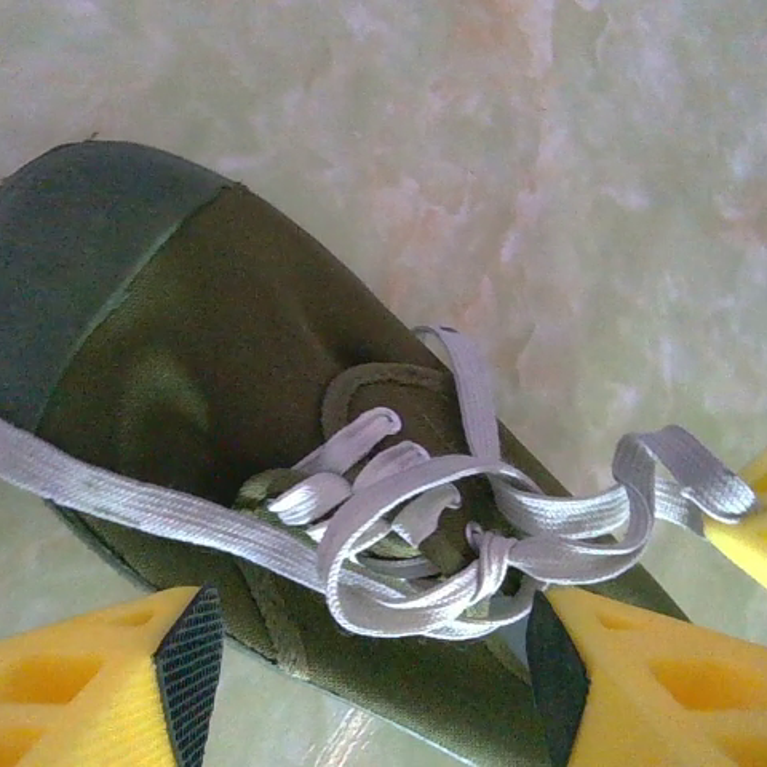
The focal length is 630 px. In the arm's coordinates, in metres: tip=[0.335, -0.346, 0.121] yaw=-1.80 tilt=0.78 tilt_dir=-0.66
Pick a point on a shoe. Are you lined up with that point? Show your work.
Shoe: at (155, 323)
Where the gripper would land if lowered straight down: (310, 559)
Offset right in the image ≈ -0.032 m
Offset up in the image ≈ 0.053 m
Image right, in the arm's axes = (cos(yaw), sin(yaw)) = (cos(-1.80), sin(-1.80)) = (-0.227, -0.974)
Image up, in the arm's axes = (-sin(yaw), cos(yaw)) = (0.974, -0.227)
Move = offset right · image right + offset up · image up = -0.032 · (-0.227, -0.974) + 0.053 · (0.974, -0.227) = (0.059, 0.019) m
Goal = tip + move = (0.335, -0.346) + (0.059, 0.019) = (0.394, -0.327) m
Length of the move = √(0.059² + 0.019²) = 0.062 m
Lined up (within 0.02 m)? 0.062 ≥ 0.02, so no
